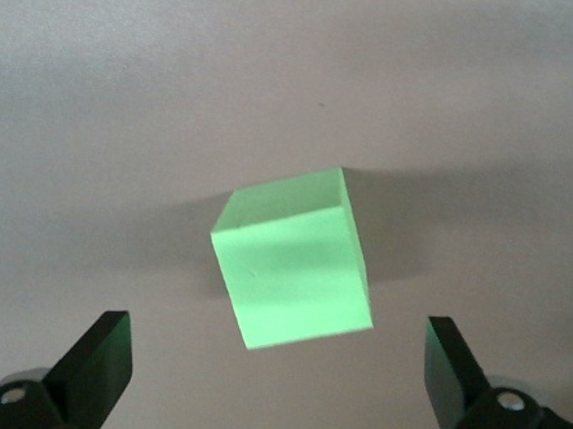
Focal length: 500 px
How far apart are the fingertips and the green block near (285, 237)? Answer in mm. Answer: Around 61 mm.
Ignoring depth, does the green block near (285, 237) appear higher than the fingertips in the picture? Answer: Yes.
